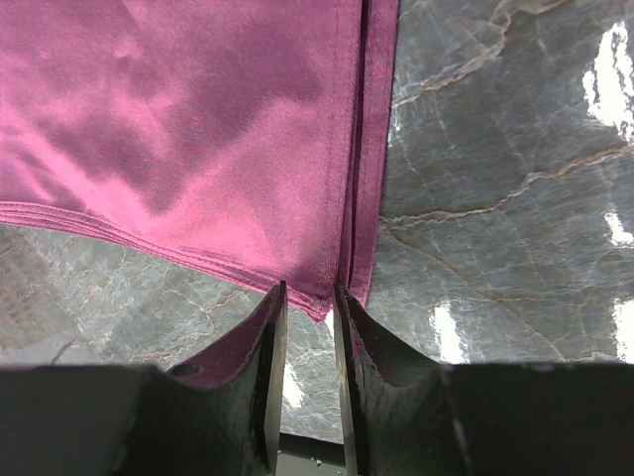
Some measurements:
### the spot at (x=487, y=380) further from lens than the spot at (x=489, y=17)
Format: JSON
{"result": false}

### Which of the spot at (x=591, y=14) and the spot at (x=424, y=183) is the camera farther from? Format: JSON
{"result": "spot at (x=424, y=183)"}

### 2 inches: is the spot at (x=549, y=226) farther than that from the camera? Format: JSON
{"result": true}

### please estimate depth for the spot at (x=504, y=282)
(in inches) Format: JSON
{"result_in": 5.0}

